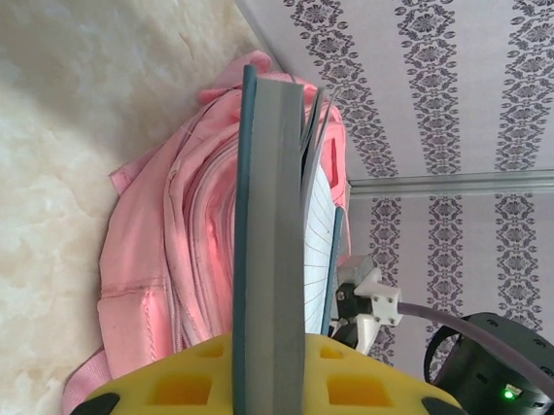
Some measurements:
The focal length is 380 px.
Measured from the camera, point 384,342 is 32.2 inches away.
Of the two, point 257,149 and point 341,144, the one nearest the camera is point 257,149.
The front-to-back separation from point 196,180 back to point 453,193 is 23.5 inches.
The camera sees point 491,34 at a depth of 20.3 inches.
In camera coordinates, point 66,323 has a depth of 10.2 inches.
The estimated distance from point 453,193 to point 341,144 is 18.5 inches.
